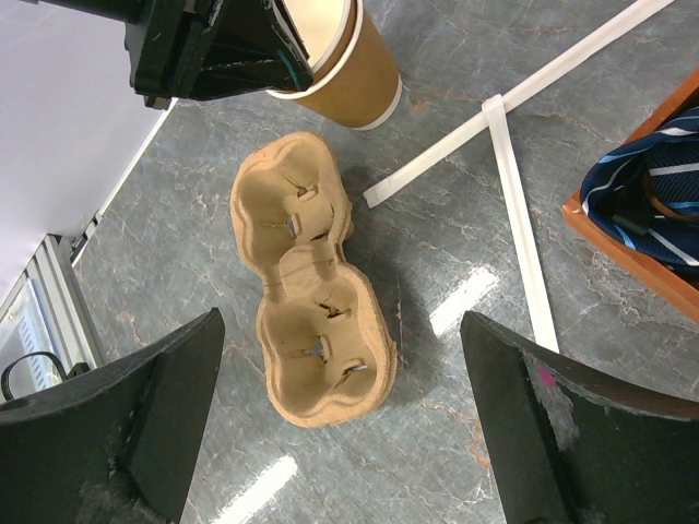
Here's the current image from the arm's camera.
### Figure out the distance from the fingertips to the dark striped cloth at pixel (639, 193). In millimeters, please.
Distance is 179 millimeters.

### How far is the orange tray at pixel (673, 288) from the end effector fingertips in millimeters?
Estimated at 162 millimeters.

